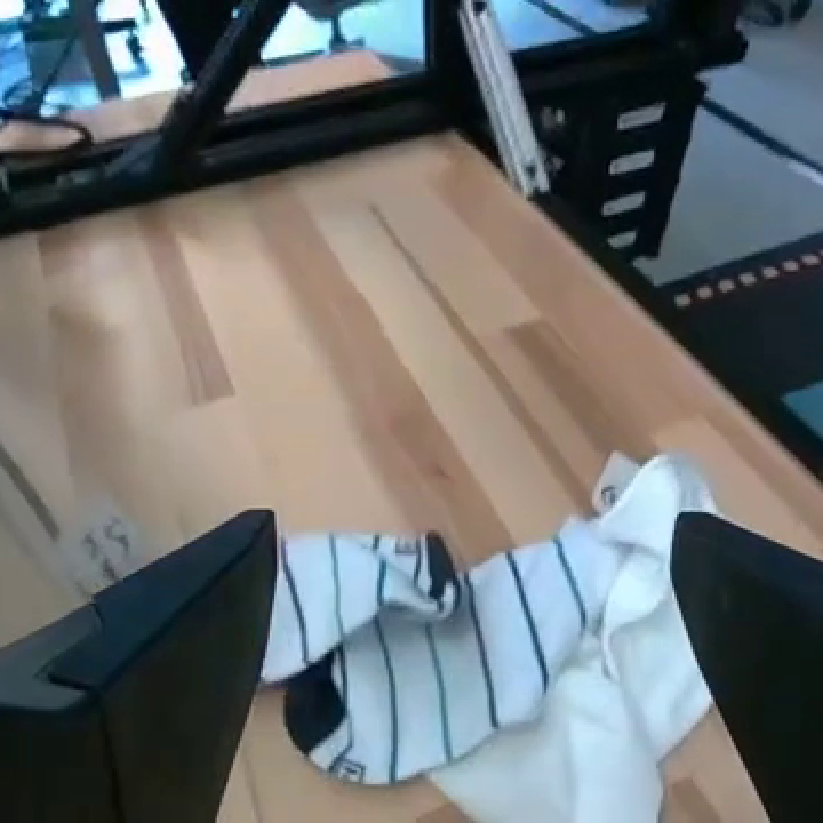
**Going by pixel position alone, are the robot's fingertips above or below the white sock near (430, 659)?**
above

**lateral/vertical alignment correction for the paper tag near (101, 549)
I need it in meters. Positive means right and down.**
(-0.145, 0.110)

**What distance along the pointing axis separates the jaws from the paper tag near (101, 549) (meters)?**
0.190

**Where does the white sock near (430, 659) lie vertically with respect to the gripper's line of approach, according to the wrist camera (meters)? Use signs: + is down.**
0.123

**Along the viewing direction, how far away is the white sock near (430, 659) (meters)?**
0.276

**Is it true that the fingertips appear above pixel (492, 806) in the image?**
yes

